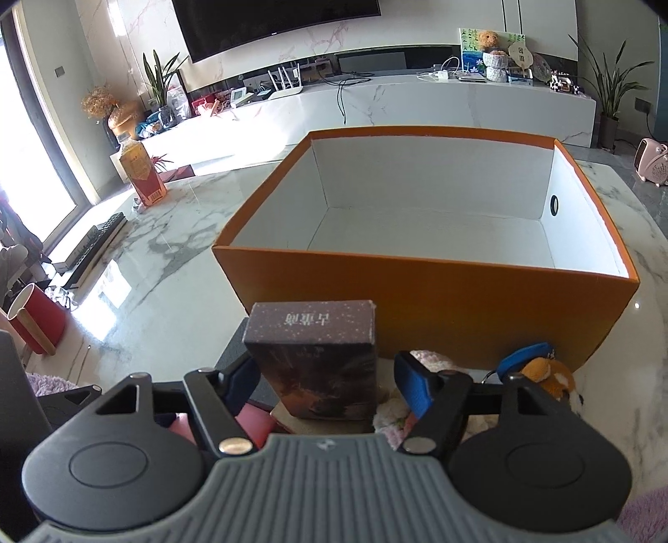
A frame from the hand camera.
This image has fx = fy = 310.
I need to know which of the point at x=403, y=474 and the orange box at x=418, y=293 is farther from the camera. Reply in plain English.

Of the point at x=403, y=474 and the orange box at x=418, y=293, the more remote from the camera is the orange box at x=418, y=293.

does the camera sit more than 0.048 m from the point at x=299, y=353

Yes

